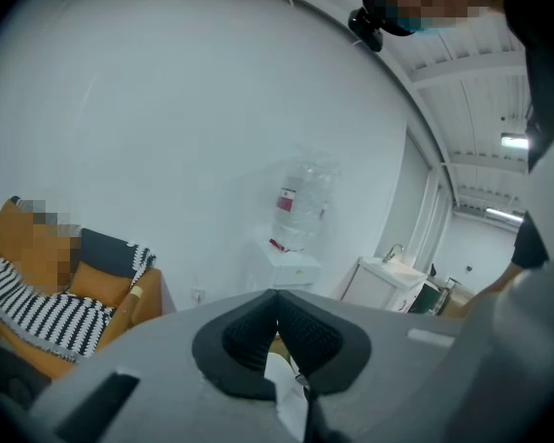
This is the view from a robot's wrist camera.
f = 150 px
Which of the point at (259, 111) and the point at (232, 317) is the camera farther from? Answer in a sentence.
I'd go with the point at (259, 111).
Distance of the point at (251, 127) from the lens, in m? Tell me briefly.
Around 0.713 metres.
Check which of the point at (140, 203) and the point at (412, 255) is farther from the camera. Answer in a sentence.
The point at (412, 255) lies farther out.
Taking 0.9 metres as the threshold, is the point at (200, 166) beyond it from the camera?
no
Range to the point at (198, 153), in m? Tell me briefly.
Approximately 0.662 metres.
I'm wondering how far the point at (232, 317) is from the point at (200, 166). Use m. Tell me briefly.
Just about 0.788 metres.
